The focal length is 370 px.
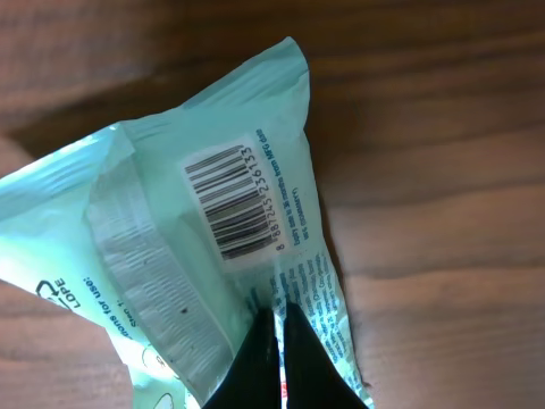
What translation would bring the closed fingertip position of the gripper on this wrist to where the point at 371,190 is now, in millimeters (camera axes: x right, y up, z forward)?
(29, 38, 8)

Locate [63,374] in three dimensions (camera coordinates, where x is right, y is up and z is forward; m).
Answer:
(-0.075, -0.061, 0.130)

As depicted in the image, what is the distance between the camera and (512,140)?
0.098 m

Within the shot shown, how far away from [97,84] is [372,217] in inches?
3.17

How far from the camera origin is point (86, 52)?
0.276ft

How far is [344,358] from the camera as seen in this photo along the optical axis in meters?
0.124

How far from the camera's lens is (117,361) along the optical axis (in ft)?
0.420

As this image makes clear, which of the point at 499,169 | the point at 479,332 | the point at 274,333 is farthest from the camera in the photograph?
the point at 479,332

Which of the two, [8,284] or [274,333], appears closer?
[274,333]

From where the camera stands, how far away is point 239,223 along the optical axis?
90 millimetres

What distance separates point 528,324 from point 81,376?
159mm

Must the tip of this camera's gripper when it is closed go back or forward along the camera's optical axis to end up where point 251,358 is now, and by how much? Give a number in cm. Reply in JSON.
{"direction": "back", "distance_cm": 2.8}

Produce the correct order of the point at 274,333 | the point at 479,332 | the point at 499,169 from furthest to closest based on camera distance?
the point at 479,332, the point at 499,169, the point at 274,333

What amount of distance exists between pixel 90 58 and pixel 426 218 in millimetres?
98

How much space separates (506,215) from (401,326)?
0.049 m

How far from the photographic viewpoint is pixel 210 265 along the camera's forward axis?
0.305 ft

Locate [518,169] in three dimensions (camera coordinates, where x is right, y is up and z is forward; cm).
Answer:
(6.8, 1.0, 10.2)

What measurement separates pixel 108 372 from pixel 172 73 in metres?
0.107

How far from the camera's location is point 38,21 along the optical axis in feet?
0.264

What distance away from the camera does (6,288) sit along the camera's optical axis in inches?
4.42

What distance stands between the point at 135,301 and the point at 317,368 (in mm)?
49

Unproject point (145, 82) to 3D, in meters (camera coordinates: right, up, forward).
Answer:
(-0.030, 0.029, 0.088)

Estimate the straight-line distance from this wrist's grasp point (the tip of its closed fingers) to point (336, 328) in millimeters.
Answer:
32

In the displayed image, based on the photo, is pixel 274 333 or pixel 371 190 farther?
pixel 371 190

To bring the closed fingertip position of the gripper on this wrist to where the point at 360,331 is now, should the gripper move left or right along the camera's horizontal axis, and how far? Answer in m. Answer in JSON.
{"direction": "right", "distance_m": 0.031}

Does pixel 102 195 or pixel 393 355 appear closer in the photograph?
pixel 102 195

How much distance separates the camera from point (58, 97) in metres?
0.088
